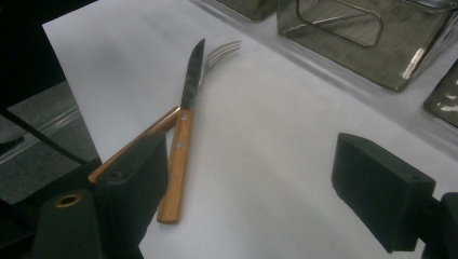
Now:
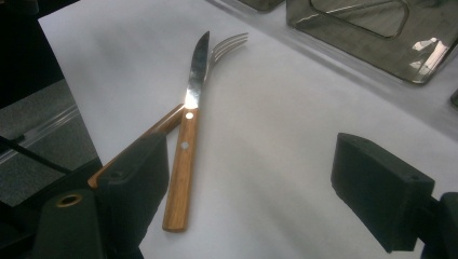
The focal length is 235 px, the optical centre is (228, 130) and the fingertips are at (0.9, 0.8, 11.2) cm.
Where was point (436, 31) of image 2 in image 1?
[409, 42]
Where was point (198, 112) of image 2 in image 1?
[192, 114]
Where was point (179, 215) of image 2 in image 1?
[172, 208]
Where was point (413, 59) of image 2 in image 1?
[390, 68]
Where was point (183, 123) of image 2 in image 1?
[177, 124]
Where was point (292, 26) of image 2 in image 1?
[283, 35]
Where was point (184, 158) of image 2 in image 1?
[178, 156]
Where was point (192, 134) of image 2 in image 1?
[186, 134]
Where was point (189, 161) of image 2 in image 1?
[183, 159]
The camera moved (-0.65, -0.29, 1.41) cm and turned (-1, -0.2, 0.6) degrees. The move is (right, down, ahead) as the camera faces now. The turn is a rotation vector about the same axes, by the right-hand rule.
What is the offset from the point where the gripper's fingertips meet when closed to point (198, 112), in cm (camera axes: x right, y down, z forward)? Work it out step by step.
Match in image 1: (192, 114)
Lens distortion: small
Corrected for the turn = (192, 114) rotated by (1, 0.2, -0.6) degrees = (193, 110)
Disparity in x = 193 − 198 = -5 px, too small to triangulate
Estimated depth ≈ 20.0 cm
Right of the camera = (x − centre x) × depth / focal length = (198 − 228) × 20.0 / 235 = -2.6 cm
Down from the camera = (y − centre y) × depth / focal length = (112 − 130) × 20.0 / 235 = -1.5 cm
From the fingertips = (right, down, depth) − fingertips = (-2.6, -1.5, 20.0) − (0.9, 0.8, 11.2) = (-3.5, -2.3, 8.8) cm
Is that point where the fingertips would close? no
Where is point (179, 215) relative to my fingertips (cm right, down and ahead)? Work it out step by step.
Match in image 1: (172, 208)
Lens distortion: small
Corrected for the turn = (172, 208) rotated by (1, 0.2, -0.6) degrees = (174, 204)
Disparity in y = 204 − 215 = -11 px
Pixels from centre = 204 − 130 = 74 px
Depth = (focal length × move down − pixels from centre × move ahead) / disparity = (235 × (-0.29) − 74 × 1.41) / (-11) = (-68.15 − 104.34) / (-11) = -172.49 / (-11) = 15.7 cm
Right of the camera = (x − centre x) × depth / focal length = (179 − 228) × 15.7 / 235 = -3.3 cm
Down from the camera = (y − centre y) × depth / focal length = (215 − 130) × 15.7 / 235 = 5.7 cm
From the fingertips = (right, down, depth) − fingertips = (-3.3, 5.7, 15.7) − (0.9, 0.8, 11.2) = (-4.2, 4.9, 4.5) cm
Is that point where the fingertips would close? no
